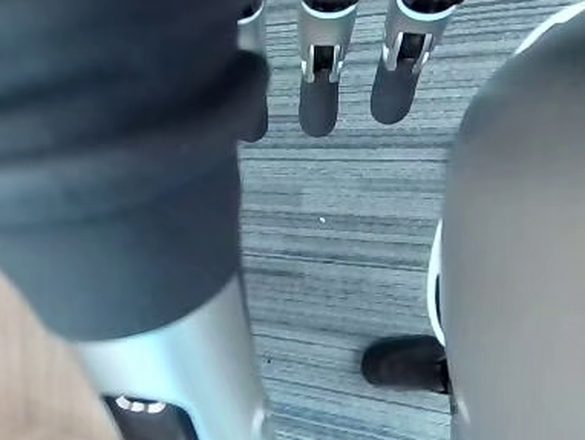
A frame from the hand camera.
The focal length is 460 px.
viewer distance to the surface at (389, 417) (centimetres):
62.0
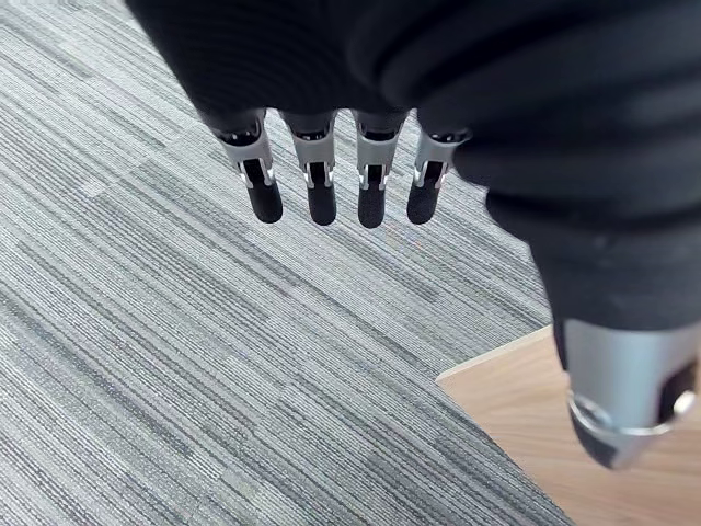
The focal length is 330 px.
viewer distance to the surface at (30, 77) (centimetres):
65.8
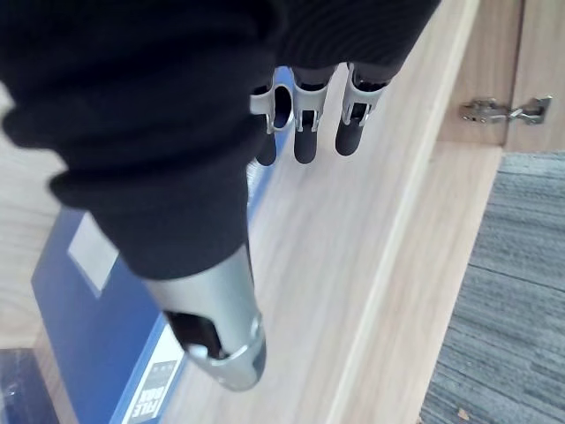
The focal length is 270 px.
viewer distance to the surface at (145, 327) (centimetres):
16.7
